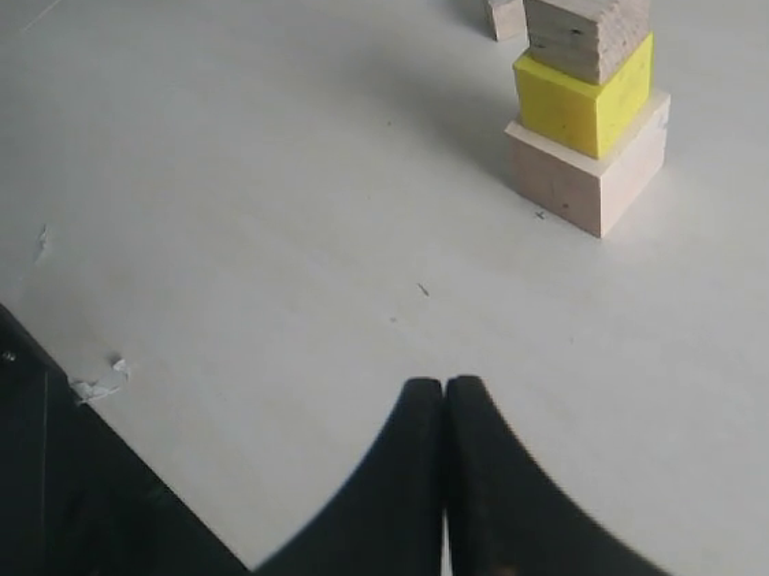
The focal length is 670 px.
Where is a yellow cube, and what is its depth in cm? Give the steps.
Pixel: (582, 115)
Endpoints: (522, 111), (649, 92)
Size in the image = √((649 - 522)² + (111 - 92)²) = 128 px
Real size ≈ 8.3 cm
Depth = focal length · real size / size in the image = 670 · 8.3 / 128 = 43.4 cm
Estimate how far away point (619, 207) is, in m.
0.487
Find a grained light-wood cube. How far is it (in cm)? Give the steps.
Pixel: (589, 192)
Endpoints: (518, 187), (663, 155)
Size in the image = √((663 - 518)² + (187 - 155)²) = 148 px
Real size ≈ 10.8 cm
Depth = focal length · real size / size in the image = 670 · 10.8 / 148 = 48.9 cm
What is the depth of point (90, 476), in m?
0.545
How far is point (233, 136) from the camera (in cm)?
63.1
